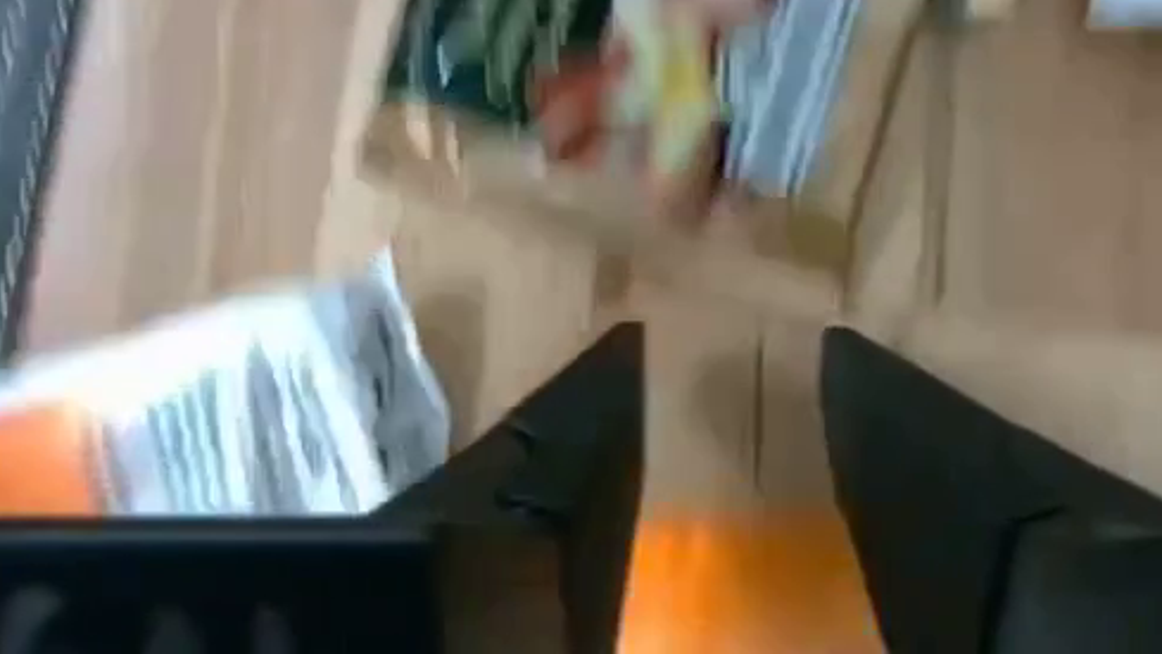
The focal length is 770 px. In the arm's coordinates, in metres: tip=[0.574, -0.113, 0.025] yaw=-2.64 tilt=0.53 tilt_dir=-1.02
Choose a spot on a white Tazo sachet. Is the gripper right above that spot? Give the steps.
White Tazo sachet: pixel (257, 407)
Where the gripper would land: (747, 367)
Gap right in the picture: about -0.073 m
Gap up in the picture: about -0.006 m
Picture right, in the arm's axes = (cos(yaw), sin(yaw)) = (cos(-2.64), sin(-2.64)) = (-0.877, -0.481)
Picture up, in the arm's axes = (-sin(yaw), cos(yaw)) = (0.481, -0.877)
Move = gap right * picture right + gap up * picture up = -0.073 * (-0.877, -0.481) + (-0.006) * (0.481, -0.877) = (0.061, 0.040) m
Target = tip + move = (0.574, -0.113) + (0.061, 0.040) = (0.635, -0.073) m
Distance to move = sqrt(0.061^2 + 0.040^2) = 0.073 m
Lined up (within 0.02 m)? 0.073 >= 0.02, so no
